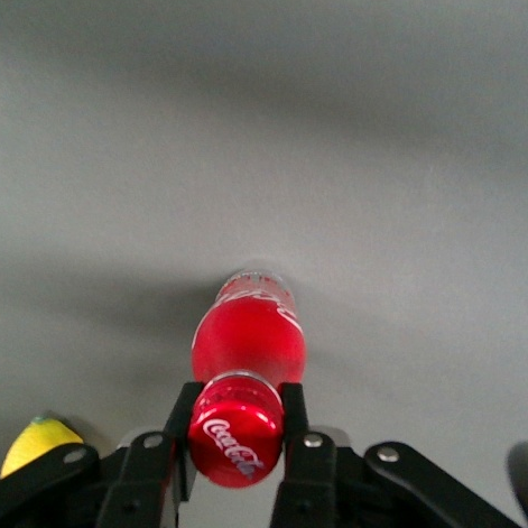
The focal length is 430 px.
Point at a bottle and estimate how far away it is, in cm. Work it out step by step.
Position in the image: (248, 337)
Endpoints: (195, 377), (300, 380)
Apparent span = √((300 - 195)² + (380 - 377)²) = 105 px
Physical span ≈ 4.0 cm
Depth = focal length · physical span / apparent span = 430 · 4.0 / 105 = 16.4 cm
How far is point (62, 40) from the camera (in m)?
0.292
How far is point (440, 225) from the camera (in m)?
0.309
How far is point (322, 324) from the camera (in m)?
0.312
